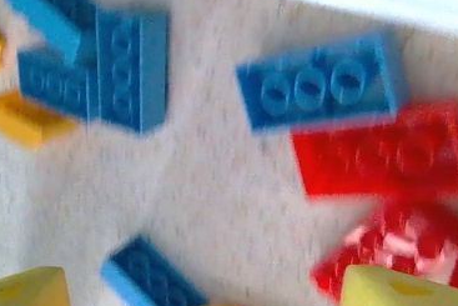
> Does the TCP fall short of the red legos seen at [444, 191] after 5 in along its heading? (Y/N)
N
> State whether the red legos seen at [444, 191] appears left or right of the gripper.
right
